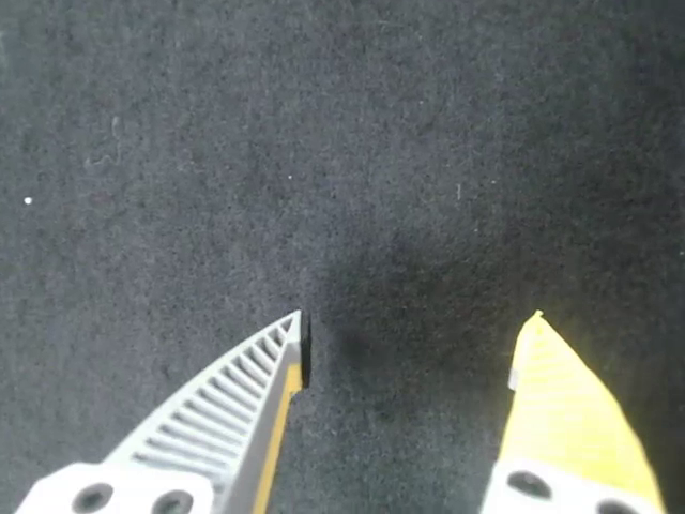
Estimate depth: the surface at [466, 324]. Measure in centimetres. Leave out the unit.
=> 13
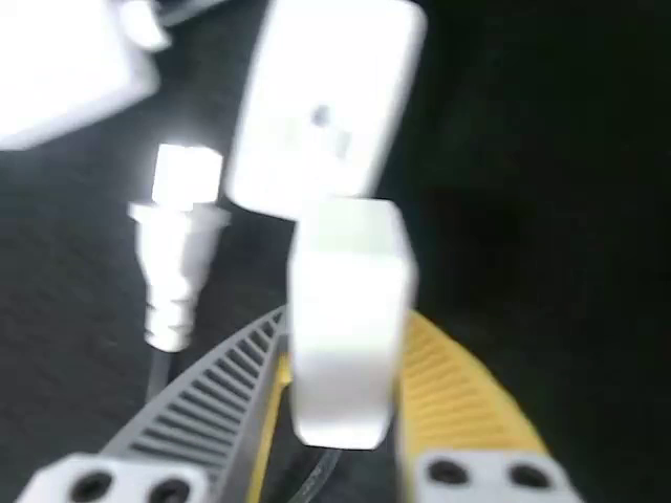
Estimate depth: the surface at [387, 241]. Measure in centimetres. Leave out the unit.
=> 8
